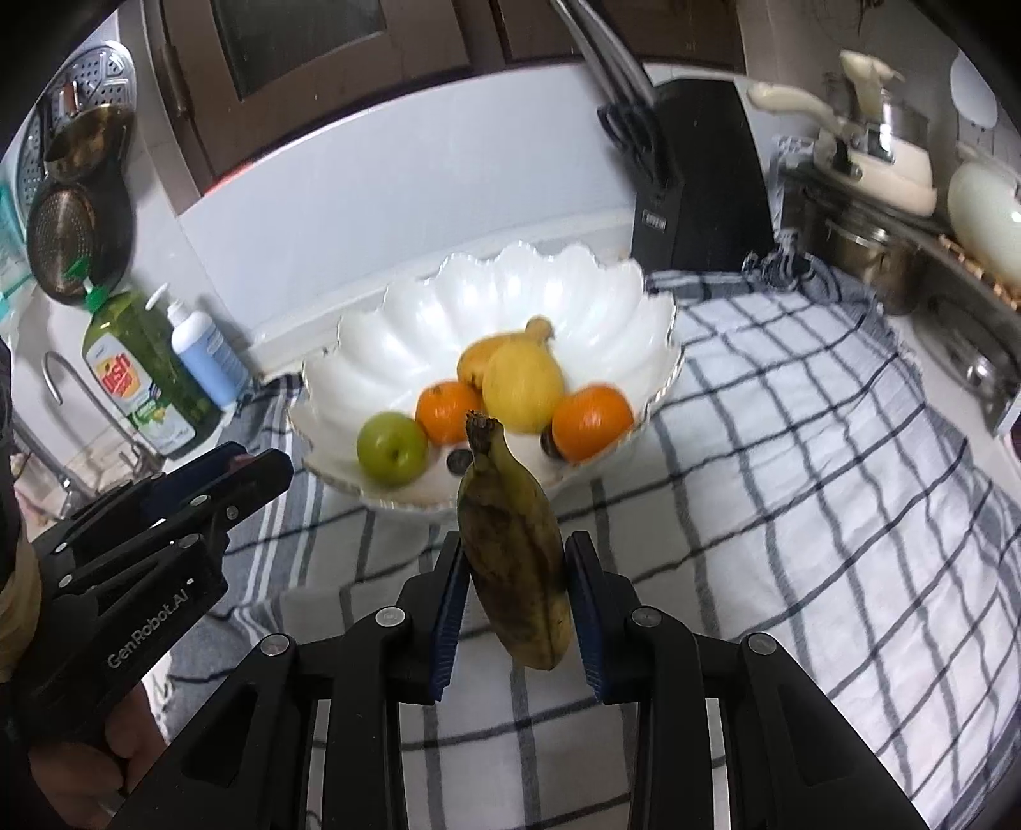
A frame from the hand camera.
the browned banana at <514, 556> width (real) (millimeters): 26
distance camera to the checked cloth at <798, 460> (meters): 0.22
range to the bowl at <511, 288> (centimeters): 35
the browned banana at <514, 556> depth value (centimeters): 10
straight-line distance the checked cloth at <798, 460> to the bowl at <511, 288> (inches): 11
